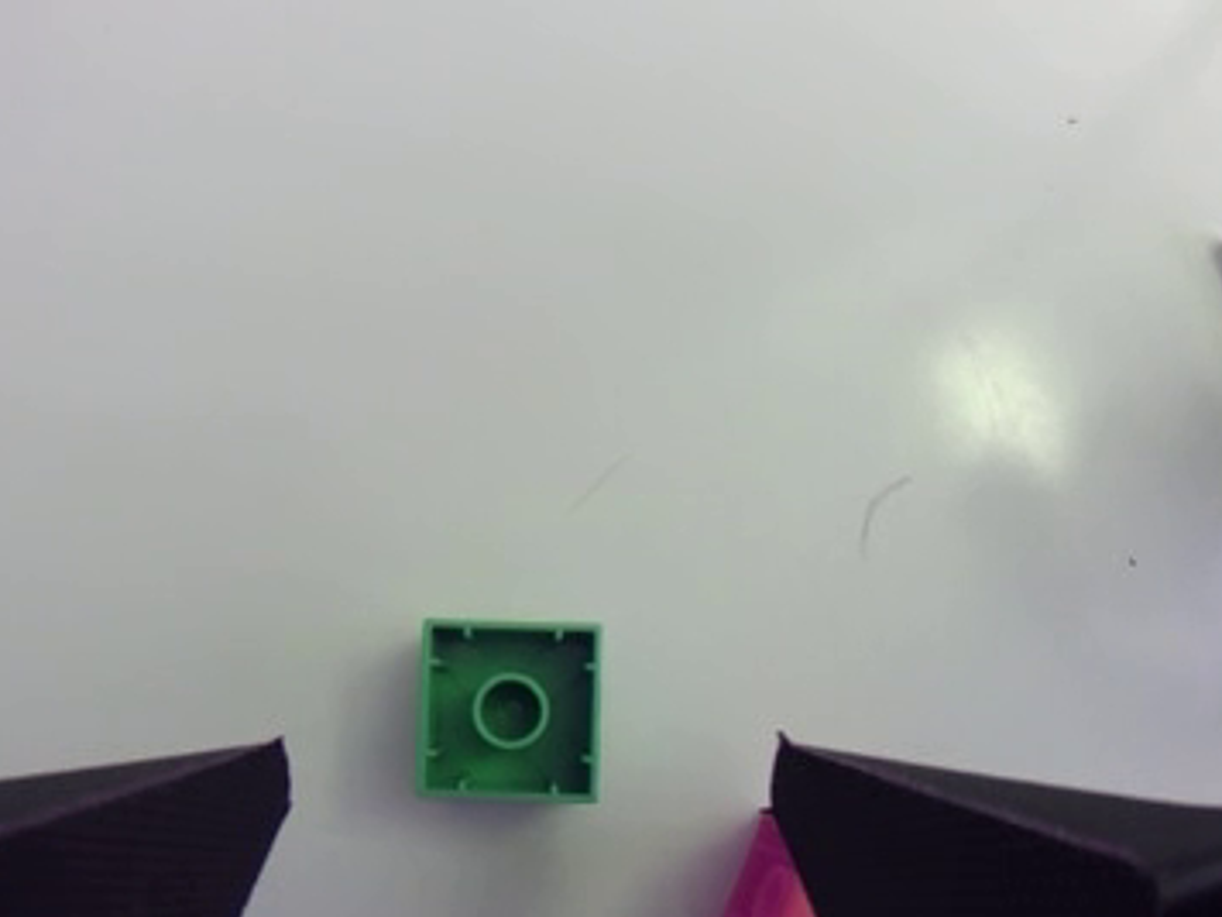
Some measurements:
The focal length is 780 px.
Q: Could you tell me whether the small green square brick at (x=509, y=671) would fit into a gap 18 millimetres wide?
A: no
